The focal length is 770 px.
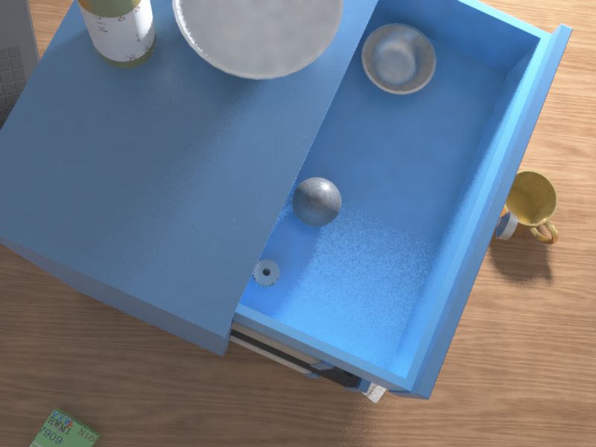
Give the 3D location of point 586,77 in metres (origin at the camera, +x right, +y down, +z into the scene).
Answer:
(0.475, -0.240, 1.274)

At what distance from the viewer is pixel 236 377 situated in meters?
1.124

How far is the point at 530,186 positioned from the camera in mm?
1190

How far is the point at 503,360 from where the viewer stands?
1.167 metres

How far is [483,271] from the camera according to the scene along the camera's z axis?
119.1 centimetres

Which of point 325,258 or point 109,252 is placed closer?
point 109,252

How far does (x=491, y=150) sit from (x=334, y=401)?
536 mm

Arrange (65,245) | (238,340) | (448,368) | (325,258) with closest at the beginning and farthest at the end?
(65,245), (325,258), (238,340), (448,368)

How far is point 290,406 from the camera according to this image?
1.124 m

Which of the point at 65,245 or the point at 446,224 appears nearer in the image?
the point at 65,245

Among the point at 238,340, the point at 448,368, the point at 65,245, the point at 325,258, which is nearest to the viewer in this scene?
the point at 65,245

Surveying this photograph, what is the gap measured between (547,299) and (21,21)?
36.05 inches

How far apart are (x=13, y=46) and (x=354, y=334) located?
752mm

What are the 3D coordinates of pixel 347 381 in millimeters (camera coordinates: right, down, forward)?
(58, 185, 906)

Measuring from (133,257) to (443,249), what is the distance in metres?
0.297

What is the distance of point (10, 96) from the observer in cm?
116.2

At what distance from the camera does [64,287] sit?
1126mm

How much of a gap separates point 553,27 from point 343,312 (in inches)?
30.50

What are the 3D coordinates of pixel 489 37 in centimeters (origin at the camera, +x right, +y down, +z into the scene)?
(19.1, -18.5, 76.8)

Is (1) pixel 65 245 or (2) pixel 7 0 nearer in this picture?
(1) pixel 65 245

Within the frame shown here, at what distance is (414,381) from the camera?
657 mm

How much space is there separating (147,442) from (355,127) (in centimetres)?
57.8

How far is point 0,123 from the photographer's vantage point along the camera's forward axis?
0.995 meters
